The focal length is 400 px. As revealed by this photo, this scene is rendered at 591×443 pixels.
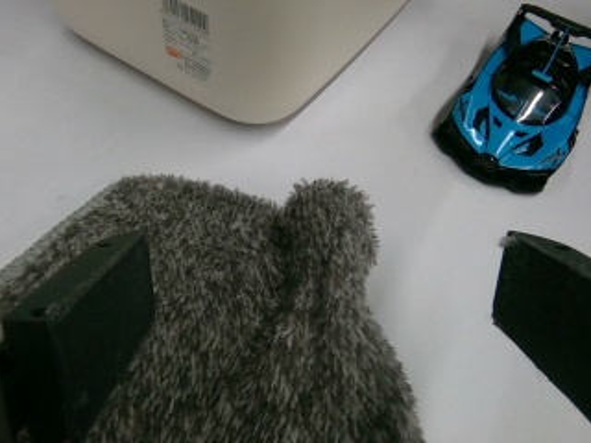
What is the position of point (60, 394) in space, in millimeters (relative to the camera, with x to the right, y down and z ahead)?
(-36, 26, 60)

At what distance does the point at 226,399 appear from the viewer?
0.121m

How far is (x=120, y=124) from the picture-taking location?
0.212 metres

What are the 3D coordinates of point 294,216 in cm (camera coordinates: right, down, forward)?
(0.0, -0.2, 14.6)

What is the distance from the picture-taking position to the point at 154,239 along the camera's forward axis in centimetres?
14.6

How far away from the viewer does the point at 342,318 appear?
11.8 cm

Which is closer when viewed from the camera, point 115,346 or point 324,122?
point 115,346

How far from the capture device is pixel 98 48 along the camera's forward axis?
0.797 feet

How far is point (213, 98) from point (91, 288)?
0.513ft

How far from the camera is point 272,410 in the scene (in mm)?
113

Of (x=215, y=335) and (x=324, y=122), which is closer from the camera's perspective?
(x=215, y=335)

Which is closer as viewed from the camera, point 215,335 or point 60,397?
point 60,397

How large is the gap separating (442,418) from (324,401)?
2.69 inches

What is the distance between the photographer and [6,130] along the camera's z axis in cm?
19.9

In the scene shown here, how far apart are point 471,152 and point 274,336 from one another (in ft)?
0.515

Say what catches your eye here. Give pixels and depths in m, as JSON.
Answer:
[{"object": "grey fuzzy mitten", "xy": [266, 323], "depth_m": 0.137}]

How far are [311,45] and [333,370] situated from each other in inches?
5.68

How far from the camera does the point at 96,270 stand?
72mm
